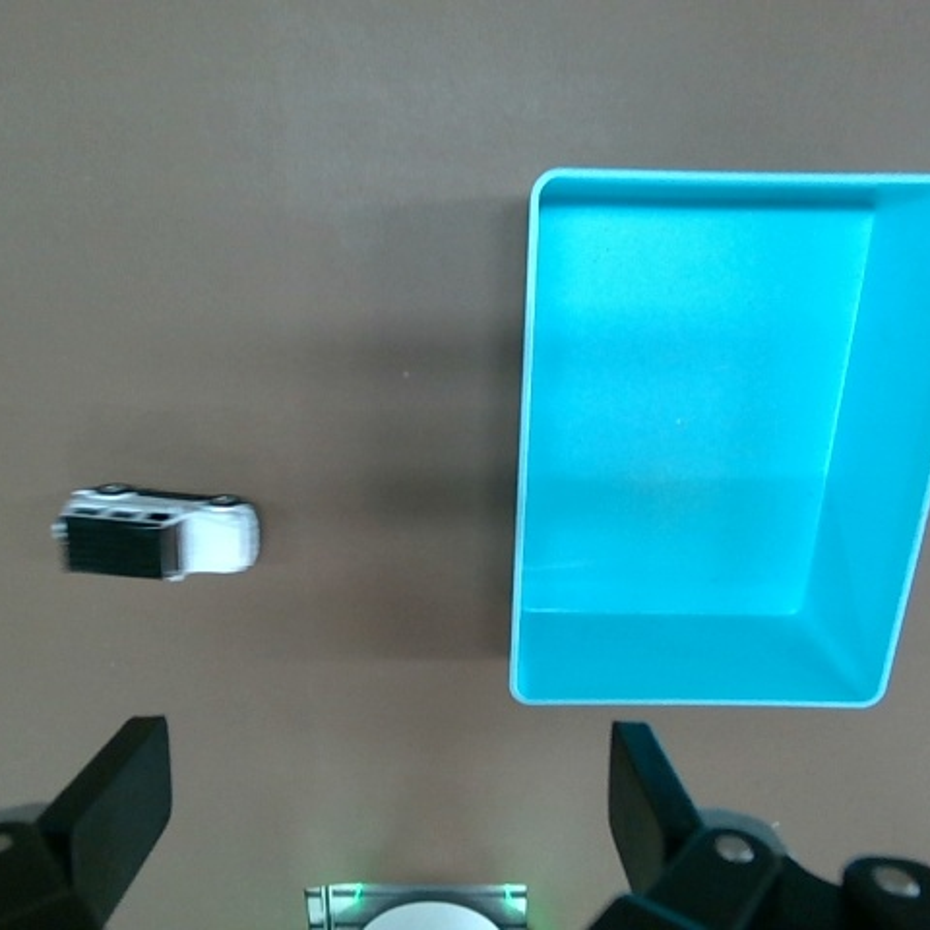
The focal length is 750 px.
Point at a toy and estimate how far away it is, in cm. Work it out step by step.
Position in the image: (155, 537)
Edges: (53, 526), (258, 543)
Span in pixels = sqrt((258 - 53)^2 + (543 - 526)^2) = 206 px
Real span: about 13.2 cm
Depth = focal length * real span / span in pixels = 750 * 13.2 / 206 = 48.1 cm
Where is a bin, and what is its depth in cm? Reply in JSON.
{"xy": [915, 446], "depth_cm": 43.8}
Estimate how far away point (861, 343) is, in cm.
49.3
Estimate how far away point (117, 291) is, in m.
0.497
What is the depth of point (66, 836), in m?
0.113
